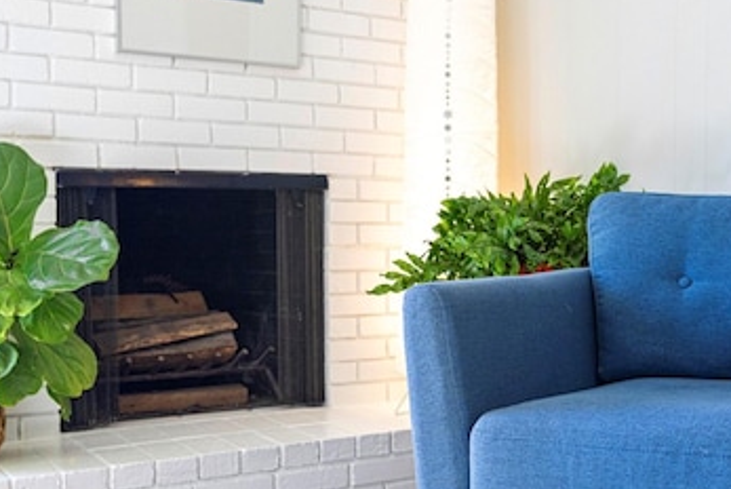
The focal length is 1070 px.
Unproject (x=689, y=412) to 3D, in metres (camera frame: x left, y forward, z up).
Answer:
(-0.47, 1.49, -0.24)

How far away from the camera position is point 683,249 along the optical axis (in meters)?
2.02

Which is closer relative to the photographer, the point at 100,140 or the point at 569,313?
the point at 569,313

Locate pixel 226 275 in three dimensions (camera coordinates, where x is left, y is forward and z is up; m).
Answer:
(0.41, 3.22, -0.09)

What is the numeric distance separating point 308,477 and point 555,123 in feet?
4.06

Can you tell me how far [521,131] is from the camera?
3255 mm

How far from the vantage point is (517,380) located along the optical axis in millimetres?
1750

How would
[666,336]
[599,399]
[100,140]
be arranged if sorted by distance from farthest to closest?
[100,140] > [666,336] > [599,399]

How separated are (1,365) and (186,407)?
33.0 inches

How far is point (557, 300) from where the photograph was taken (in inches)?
75.3

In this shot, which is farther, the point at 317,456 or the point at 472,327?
the point at 317,456

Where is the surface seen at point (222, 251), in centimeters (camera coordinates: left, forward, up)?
(42, 320, -2)

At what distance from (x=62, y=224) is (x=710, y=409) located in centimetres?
193

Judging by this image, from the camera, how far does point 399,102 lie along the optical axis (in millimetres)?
3377

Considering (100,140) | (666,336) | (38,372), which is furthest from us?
(100,140)

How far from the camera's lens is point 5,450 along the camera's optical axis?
270 centimetres

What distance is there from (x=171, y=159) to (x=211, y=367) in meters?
0.62

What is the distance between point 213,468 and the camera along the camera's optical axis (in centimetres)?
260

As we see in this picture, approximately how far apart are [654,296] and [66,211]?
1.62 metres

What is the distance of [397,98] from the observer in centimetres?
337

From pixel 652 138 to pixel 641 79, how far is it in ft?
0.53

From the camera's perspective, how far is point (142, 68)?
2.99 meters

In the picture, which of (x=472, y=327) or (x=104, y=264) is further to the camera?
(x=104, y=264)
